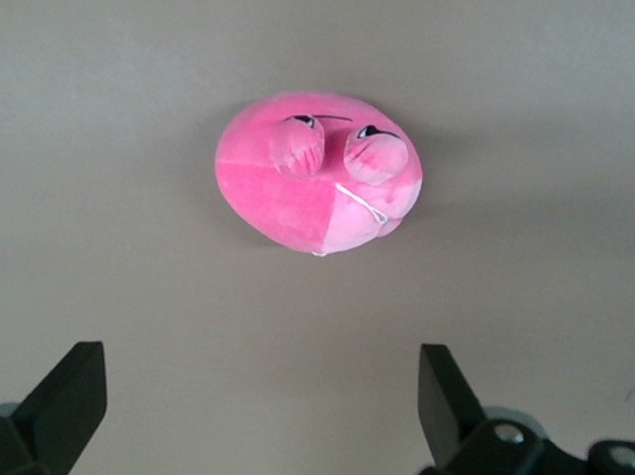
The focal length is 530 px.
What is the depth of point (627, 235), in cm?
57.9
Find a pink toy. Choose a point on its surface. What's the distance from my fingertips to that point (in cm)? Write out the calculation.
Where the fingertips would meet: pixel (262, 375), depth ≈ 16.4 cm
Pink toy: pixel (314, 168), depth ≈ 38.5 cm
Ahead = object depth - fingertip depth = 38.5 - 16.4 = 22.1 cm
Right of the fingertips ≈ 2.4 cm
Down from the fingertips ≈ -6.7 cm
Straight-line distance = √(ahead² + right² + down²) = √(22.1² + 2.4² + (-6.7)²) = 23.2 cm
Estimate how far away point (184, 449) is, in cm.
61.2
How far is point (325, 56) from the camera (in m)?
0.55
